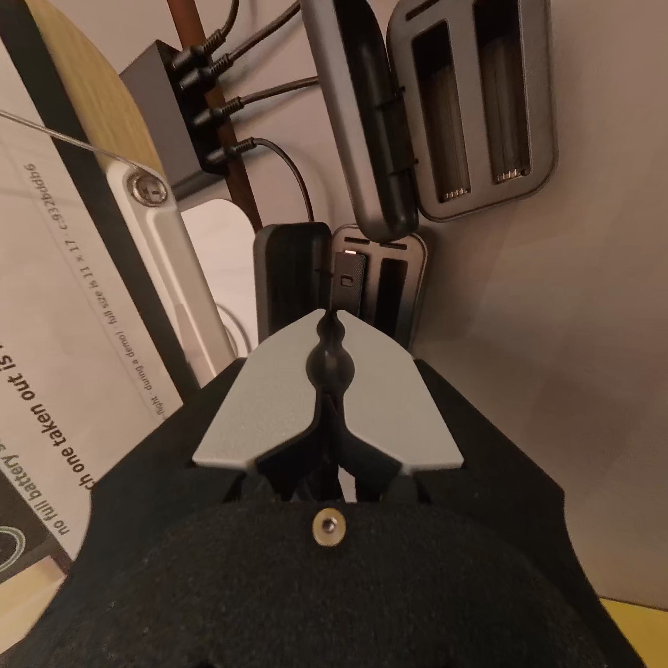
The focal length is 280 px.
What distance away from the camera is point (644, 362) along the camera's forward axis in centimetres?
14.9

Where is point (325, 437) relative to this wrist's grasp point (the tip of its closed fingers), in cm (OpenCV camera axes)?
(-0.4, 7.2, 2.6)

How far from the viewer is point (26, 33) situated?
3.44 inches

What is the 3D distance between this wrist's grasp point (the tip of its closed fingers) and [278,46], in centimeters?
15.7

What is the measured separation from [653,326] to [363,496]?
0.21 metres

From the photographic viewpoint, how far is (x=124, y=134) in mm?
108

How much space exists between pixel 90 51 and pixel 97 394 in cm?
12.3

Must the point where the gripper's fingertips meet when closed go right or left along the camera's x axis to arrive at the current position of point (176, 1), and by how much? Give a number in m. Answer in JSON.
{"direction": "left", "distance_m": 0.095}

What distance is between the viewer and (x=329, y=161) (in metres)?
0.17

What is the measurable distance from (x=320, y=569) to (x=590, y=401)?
0.20 meters

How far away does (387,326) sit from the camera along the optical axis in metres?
0.15

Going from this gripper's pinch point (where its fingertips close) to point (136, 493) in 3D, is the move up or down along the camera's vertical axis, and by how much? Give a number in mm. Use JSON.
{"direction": "down", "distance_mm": 42}

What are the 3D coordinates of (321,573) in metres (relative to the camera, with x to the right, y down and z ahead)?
(-0.002, 0.037, 0.044)

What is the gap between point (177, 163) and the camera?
0.599ft

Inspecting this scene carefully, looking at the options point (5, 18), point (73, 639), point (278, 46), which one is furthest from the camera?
point (278, 46)

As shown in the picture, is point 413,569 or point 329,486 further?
point 329,486

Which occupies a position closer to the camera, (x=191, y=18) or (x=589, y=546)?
(x=191, y=18)

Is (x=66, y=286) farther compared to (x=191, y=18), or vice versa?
(x=191, y=18)

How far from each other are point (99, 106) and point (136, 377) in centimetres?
10.1

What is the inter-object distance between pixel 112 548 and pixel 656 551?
1.000 feet

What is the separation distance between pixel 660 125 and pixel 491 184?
0.08 meters

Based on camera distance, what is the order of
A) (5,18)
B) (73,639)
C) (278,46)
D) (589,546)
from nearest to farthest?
(73,639), (5,18), (278,46), (589,546)

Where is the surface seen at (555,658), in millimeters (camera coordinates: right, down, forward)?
(29, 43, 37)

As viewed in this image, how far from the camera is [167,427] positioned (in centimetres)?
7.0

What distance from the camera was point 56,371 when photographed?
98 millimetres

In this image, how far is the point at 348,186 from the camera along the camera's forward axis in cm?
9.1

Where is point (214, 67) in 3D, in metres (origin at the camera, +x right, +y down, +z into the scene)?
(-0.069, -0.153, 0.161)
